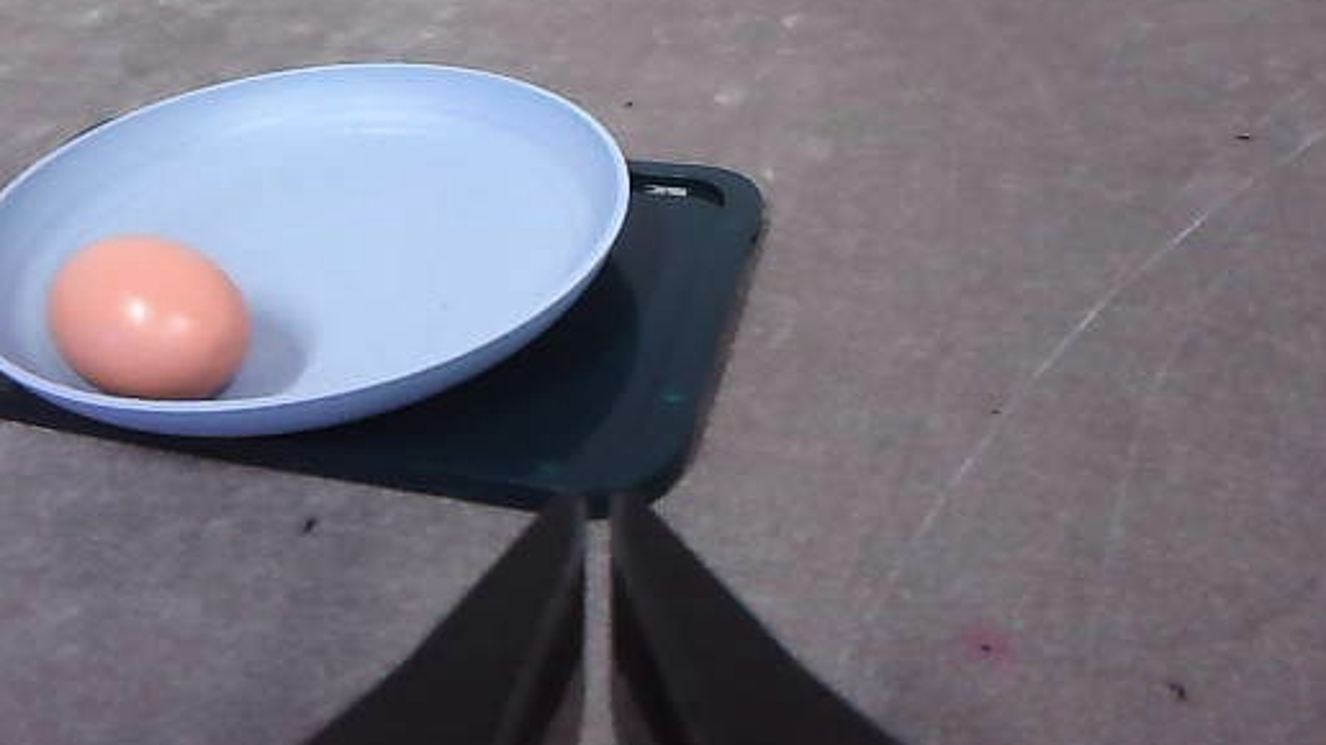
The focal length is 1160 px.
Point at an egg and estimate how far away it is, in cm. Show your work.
Pixel: (150, 319)
Opposite edges: (50, 318), (247, 318)
Size in the image = 247 - 50 = 197 px
Real size ~ 5.1 cm
Distance = focal length * real size / size in the image = 1160 * 5.1 / 197 = 30.0 cm
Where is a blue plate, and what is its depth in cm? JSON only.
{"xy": [407, 217], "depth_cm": 39.5}
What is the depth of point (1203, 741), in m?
0.23
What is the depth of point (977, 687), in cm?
24.1
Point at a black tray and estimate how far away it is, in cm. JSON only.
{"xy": [589, 414], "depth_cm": 31.0}
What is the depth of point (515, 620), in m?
0.09
